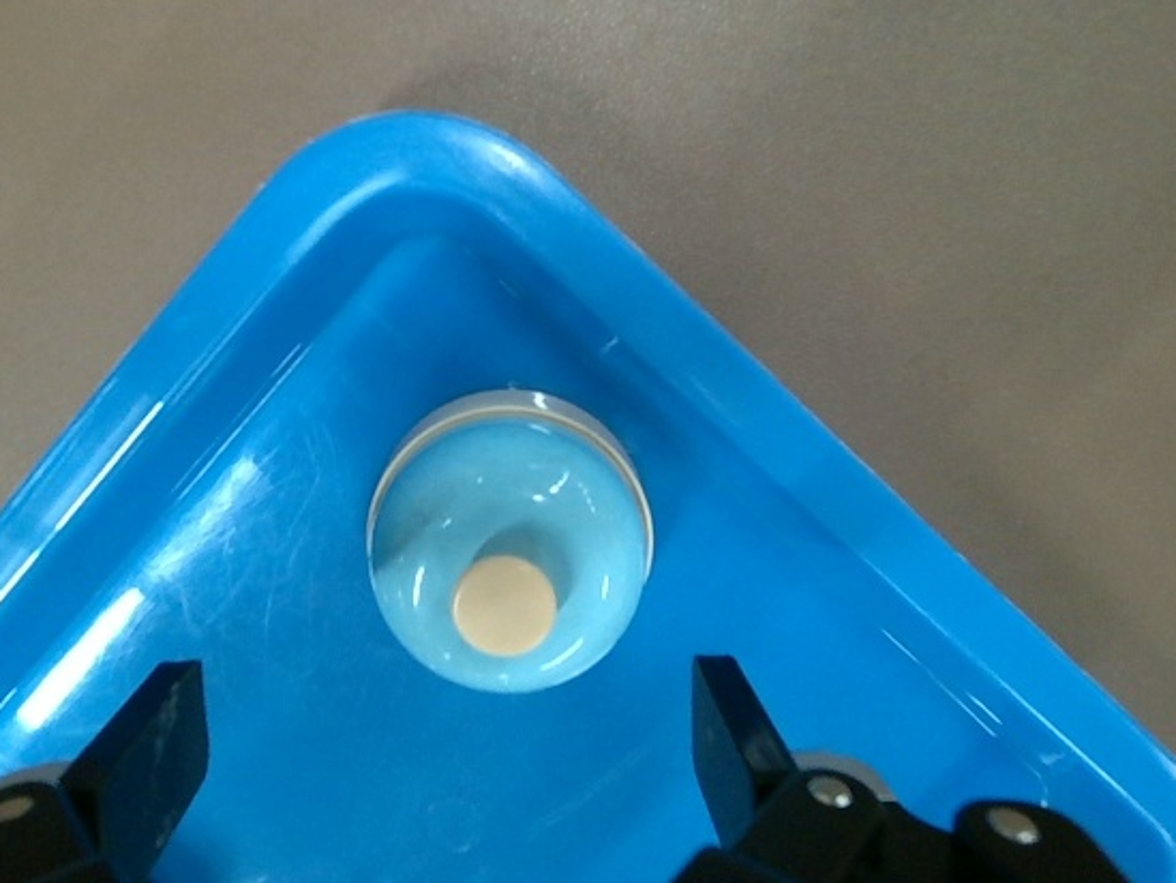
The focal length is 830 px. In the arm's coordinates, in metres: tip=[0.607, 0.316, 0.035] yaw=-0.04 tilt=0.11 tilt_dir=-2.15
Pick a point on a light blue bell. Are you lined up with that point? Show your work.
Light blue bell: pixel (506, 541)
Going straight down, the gripper lands at: (449, 660)
Gap right in the image ≈ 0.012 m
Gap up in the image ≈ 0.027 m
Image right, in the arm's axes = (cos(yaw), sin(yaw)) = (cos(-0.04), sin(-0.04)) = (0.999, -0.040)
Image up, in the arm's axes = (-sin(yaw), cos(yaw)) = (0.040, 0.999)
Move = gap right * image right + gap up * image up = 0.012 * (0.999, -0.040) + 0.027 * (0.040, 0.999) = (0.013, 0.026) m
Goal = tip + move = (0.607, 0.316) + (0.013, 0.026) = (0.620, 0.342) m
Distance to move = sqrt(0.013^2 + 0.026^2) = 0.029 m
Lined up (within 0.02 m)? 0.029 >= 0.02, so no
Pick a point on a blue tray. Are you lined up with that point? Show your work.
Blue tray: pixel (136, 500)
Going straight down, the gripper lands at: (449, 660)
Gap right in the image ≈ -0.069 m
Gap up in the image ≈ 0.029 m
Image right, in the arm's axes = (cos(yaw), sin(yaw)) = (cos(-0.04), sin(-0.04)) = (0.999, -0.040)
Image up, in the arm's axes = (-sin(yaw), cos(yaw)) = (0.040, 0.999)
Move = gap right * image right + gap up * image up = -0.069 * (0.999, -0.040) + 0.029 * (0.040, 0.999) = (-0.068, 0.032) m
Goal = tip + move = (0.607, 0.316) + (-0.068, 0.032) = (0.539, 0.348) m
Distance to move = sqrt((-0.068)^2 + 0.032^2) = 0.075 m
Lined up (within 0.02 m)? 0.075 >= 0.02, so no
